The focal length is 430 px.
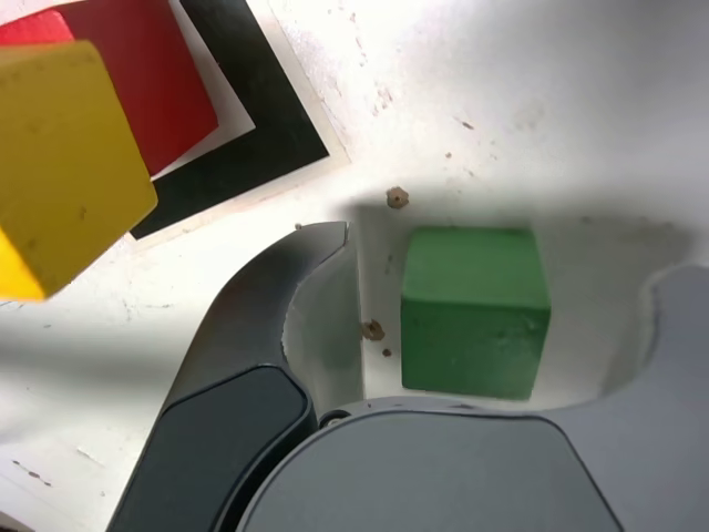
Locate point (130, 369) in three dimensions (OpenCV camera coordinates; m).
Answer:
(-0.127, 0.059, 0.247)

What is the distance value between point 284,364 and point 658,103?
0.117 m

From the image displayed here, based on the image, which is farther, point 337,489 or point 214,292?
point 214,292

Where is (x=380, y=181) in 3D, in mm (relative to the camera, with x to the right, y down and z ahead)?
(10, -28, 143)

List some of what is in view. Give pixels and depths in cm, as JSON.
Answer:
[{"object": "green cube", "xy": [473, 309], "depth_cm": 11.4}, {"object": "red cube", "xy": [150, 78], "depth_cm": 11.4}, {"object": "yellow cube", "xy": [61, 145], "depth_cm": 8.5}]

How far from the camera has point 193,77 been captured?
13.0 cm

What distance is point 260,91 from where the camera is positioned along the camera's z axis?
133mm

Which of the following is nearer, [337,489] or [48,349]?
[337,489]

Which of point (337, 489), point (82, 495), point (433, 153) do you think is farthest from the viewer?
point (82, 495)

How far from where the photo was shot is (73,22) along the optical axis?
0.094 meters

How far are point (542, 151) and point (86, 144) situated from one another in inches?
4.66

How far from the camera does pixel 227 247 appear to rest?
6.90 inches

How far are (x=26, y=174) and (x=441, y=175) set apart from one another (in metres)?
0.107

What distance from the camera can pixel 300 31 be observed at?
0.121 m

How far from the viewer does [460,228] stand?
0.484 ft

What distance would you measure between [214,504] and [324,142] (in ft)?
0.361

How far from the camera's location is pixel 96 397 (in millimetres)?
277

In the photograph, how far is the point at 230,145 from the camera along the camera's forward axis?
0.481 feet
